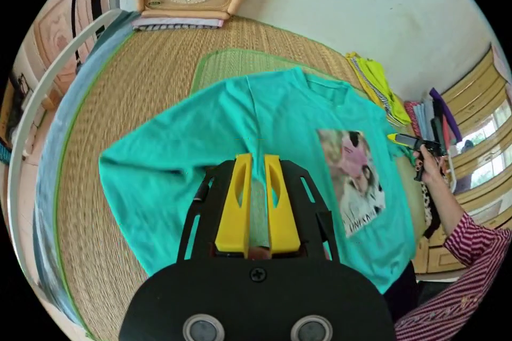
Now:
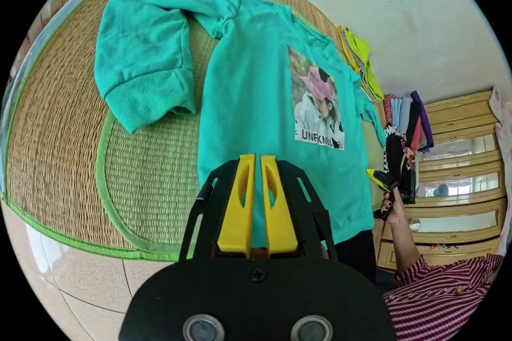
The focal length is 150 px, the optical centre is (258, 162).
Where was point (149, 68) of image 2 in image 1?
hidden
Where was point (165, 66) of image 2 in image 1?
hidden
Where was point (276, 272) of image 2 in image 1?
on the gripper
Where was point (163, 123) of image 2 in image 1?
hidden
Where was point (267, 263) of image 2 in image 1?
on the gripper
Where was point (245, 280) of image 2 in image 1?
on the gripper
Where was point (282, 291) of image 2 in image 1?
on the gripper
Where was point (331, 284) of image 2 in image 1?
on the gripper
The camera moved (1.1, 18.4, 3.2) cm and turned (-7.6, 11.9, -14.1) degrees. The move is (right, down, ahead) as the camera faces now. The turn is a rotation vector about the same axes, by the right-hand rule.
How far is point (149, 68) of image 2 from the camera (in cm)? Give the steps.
Same point in image 1: hidden, so can't triangulate
Depth by eye ≈ 12.5 cm
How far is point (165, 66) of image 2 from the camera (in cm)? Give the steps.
Same point in image 1: hidden, so can't triangulate
Depth by eye ≈ 13.5 cm
